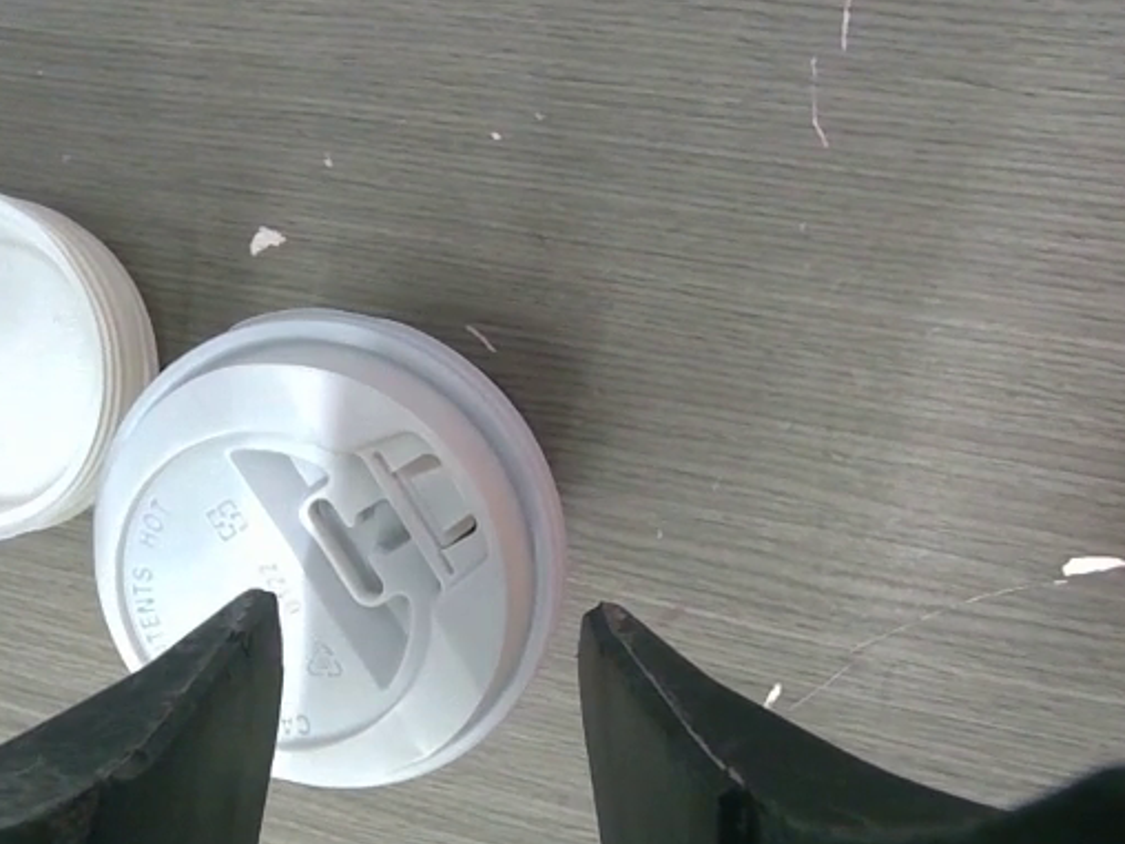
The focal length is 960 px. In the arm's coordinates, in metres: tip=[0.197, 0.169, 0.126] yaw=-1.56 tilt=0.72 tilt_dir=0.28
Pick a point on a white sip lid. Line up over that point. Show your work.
White sip lid: at (331, 479)
Where the gripper would land: (444, 599)
Offset right in the image: about -0.020 m
Offset up in the image: about 0.020 m
Image right, in the arm's axes = (cos(yaw), sin(yaw)) = (cos(-1.56), sin(-1.56)) = (0.011, -1.000)
Image up, in the arm's axes = (-sin(yaw), cos(yaw)) = (1.000, 0.011)
Move = offset right * image right + offset up * image up = -0.020 * (0.011, -1.000) + 0.020 * (1.000, 0.011) = (0.020, 0.020) m
Target = tip + move = (0.197, 0.169) + (0.020, 0.020) = (0.217, 0.189) m
Distance to move = sqrt(0.020^2 + 0.020^2) = 0.028 m
Lined up to begin with (within 0.02 m)? 0.028 >= 0.02, so no
